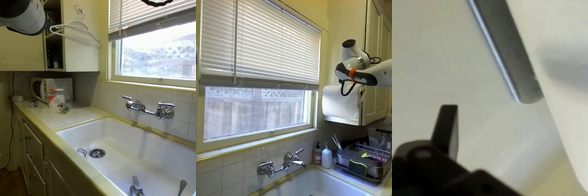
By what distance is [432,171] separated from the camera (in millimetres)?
107

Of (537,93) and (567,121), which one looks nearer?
(567,121)

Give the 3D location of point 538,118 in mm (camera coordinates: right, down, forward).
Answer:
(49, 20, 375)

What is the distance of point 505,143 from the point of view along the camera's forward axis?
361 mm

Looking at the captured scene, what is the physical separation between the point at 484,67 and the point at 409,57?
0.228ft

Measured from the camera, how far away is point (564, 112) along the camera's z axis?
0.252 m

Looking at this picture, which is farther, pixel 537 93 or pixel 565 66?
pixel 537 93

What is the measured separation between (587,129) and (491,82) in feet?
0.322

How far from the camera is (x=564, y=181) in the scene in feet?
1.408

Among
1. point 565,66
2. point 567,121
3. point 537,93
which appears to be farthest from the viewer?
point 537,93

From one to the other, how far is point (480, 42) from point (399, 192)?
0.191m

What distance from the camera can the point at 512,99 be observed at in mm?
340

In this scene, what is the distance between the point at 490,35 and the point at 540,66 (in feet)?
0.237

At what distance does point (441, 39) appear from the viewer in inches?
10.53

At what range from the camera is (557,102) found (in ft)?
0.806

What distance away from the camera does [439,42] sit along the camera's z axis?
0.877ft

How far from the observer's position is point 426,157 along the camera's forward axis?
0.375ft

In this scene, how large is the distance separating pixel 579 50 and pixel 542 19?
0.027 meters

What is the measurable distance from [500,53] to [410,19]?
85 millimetres

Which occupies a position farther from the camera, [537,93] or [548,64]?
[537,93]

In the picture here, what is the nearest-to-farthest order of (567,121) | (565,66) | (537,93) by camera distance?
(565,66), (567,121), (537,93)

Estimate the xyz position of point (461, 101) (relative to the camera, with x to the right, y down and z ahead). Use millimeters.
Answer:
(-24, 3, 304)

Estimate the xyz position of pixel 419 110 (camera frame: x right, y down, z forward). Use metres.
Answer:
(-0.055, 0.009, 0.282)
